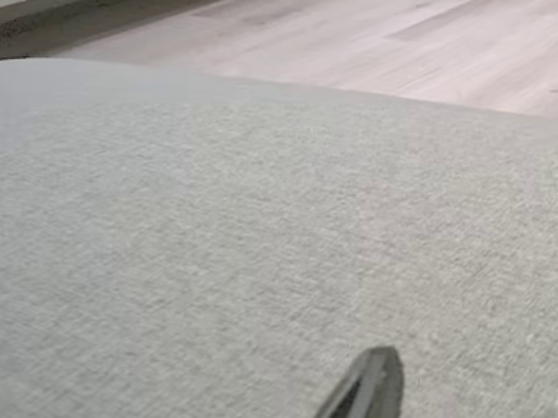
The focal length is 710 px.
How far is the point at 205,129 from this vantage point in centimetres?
32.8

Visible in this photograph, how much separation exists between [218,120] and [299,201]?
11.3cm

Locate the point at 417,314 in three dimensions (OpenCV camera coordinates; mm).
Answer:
(30, 24, 164)

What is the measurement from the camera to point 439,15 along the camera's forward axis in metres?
1.923

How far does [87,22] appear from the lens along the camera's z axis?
8.044 ft

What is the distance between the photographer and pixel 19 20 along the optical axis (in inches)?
99.41

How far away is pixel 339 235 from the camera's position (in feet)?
0.683

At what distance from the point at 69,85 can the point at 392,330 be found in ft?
0.989

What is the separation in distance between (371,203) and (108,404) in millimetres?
97

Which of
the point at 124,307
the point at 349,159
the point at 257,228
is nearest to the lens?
the point at 124,307

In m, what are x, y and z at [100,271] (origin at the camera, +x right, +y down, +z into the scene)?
(-0.046, 0.018, 0.219)

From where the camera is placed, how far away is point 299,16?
213.8 centimetres

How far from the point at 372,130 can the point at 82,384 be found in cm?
16.2

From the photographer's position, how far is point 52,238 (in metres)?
0.248

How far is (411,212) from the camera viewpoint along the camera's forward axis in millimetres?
214

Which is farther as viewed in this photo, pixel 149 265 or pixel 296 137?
pixel 296 137

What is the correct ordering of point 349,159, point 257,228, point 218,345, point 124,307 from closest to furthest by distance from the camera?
point 218,345, point 124,307, point 257,228, point 349,159

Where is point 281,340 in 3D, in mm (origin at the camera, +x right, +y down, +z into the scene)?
(0, 30, 168)

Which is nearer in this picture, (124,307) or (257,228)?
(124,307)

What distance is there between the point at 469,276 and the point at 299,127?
152 mm

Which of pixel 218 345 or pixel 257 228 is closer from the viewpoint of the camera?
pixel 218 345

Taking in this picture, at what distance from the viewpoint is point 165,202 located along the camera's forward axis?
10.01 inches

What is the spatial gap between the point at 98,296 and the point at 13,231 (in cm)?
6.4
